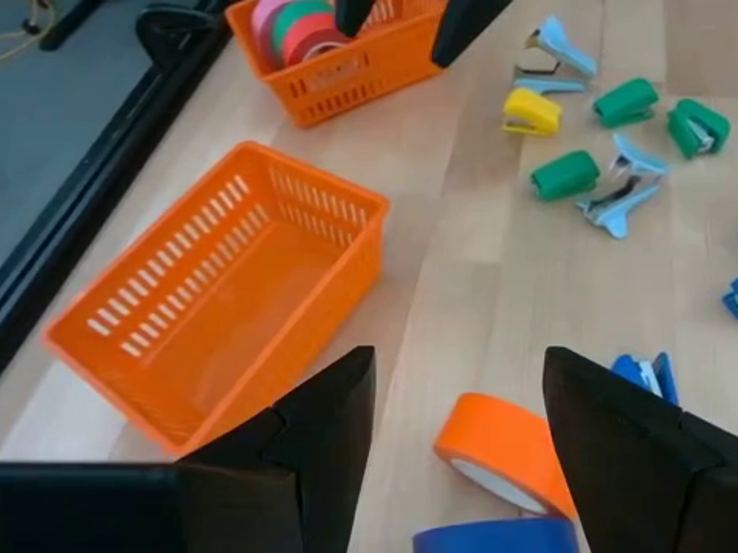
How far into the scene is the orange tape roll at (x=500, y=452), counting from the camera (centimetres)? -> The orange tape roll at (x=500, y=452) sits about 17.5cm away.
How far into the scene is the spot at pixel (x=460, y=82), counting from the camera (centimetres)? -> The spot at pixel (x=460, y=82) sits about 38.5cm away.
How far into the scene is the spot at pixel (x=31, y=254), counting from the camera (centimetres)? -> The spot at pixel (x=31, y=254) sits about 34.8cm away.
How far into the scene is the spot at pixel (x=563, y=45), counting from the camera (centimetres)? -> The spot at pixel (x=563, y=45) sits about 32.7cm away.
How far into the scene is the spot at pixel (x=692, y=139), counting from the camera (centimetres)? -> The spot at pixel (x=692, y=139) sits about 29.1cm away.
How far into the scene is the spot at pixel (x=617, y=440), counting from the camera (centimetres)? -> The spot at pixel (x=617, y=440) sits about 7.1cm away.
